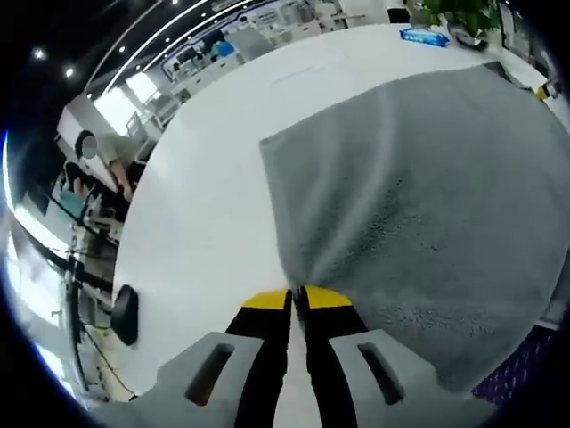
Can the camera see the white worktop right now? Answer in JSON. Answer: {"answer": true}
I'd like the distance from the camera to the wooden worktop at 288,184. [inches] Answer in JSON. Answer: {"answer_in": null}
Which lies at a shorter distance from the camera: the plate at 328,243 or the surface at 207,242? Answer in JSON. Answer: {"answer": null}
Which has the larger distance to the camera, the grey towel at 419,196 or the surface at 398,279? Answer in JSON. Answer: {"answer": "grey towel at 419,196"}
